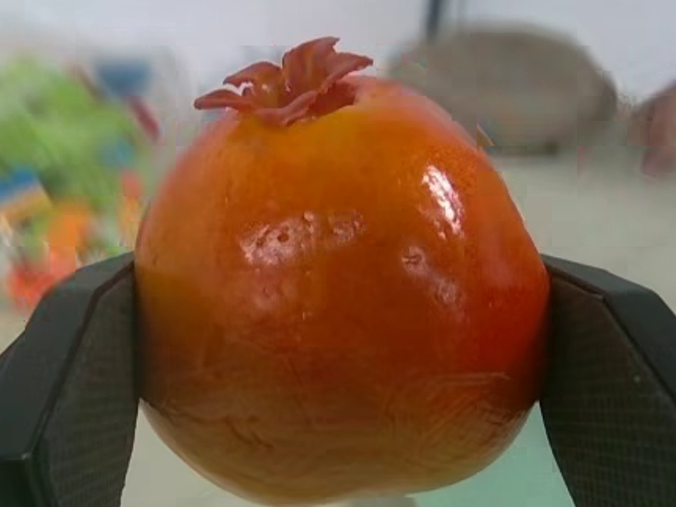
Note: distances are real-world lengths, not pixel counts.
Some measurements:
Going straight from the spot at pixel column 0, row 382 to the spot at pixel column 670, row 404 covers 0.069 metres.
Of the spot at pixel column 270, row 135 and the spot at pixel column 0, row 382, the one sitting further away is the spot at pixel column 270, row 135.
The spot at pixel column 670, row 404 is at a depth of 0.067 metres.
